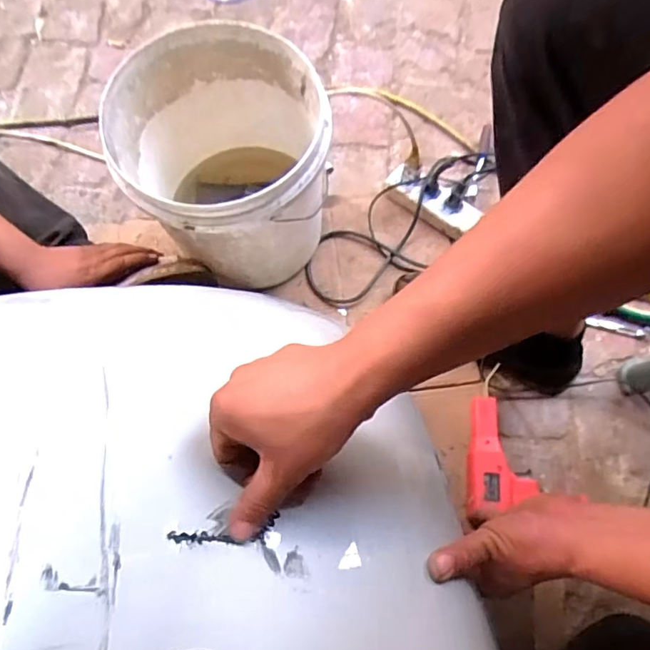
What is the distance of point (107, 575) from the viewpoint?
0.288 m

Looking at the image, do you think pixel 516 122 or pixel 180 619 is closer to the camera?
pixel 180 619

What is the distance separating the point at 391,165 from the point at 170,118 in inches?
14.58

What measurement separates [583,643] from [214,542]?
49.2cm

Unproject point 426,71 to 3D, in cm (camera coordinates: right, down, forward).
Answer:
(18.7, -46.3, 97.6)

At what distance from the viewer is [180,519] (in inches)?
13.16

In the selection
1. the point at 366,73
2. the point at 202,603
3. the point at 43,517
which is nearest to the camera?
the point at 43,517

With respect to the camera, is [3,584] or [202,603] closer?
[3,584]

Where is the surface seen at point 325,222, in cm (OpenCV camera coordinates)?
(0.1, -16.0, 82.7)

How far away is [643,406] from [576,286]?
1.821ft

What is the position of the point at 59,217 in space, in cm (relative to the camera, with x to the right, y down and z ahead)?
(-38.9, -15.6, 78.6)

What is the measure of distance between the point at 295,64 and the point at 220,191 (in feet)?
0.773

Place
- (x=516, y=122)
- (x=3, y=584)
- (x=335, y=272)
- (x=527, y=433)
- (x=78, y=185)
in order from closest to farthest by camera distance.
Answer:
1. (x=3, y=584)
2. (x=516, y=122)
3. (x=527, y=433)
4. (x=335, y=272)
5. (x=78, y=185)

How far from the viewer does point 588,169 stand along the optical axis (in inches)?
10.24

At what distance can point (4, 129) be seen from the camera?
0.957 metres

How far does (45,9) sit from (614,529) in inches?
50.79

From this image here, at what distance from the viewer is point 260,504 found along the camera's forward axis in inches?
13.14

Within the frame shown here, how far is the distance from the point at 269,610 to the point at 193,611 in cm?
5.0

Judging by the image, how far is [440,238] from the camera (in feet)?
2.716

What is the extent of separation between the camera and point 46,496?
0.288 meters

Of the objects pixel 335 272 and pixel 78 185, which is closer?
pixel 335 272

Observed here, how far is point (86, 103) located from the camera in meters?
0.974

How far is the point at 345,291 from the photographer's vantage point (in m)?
0.792
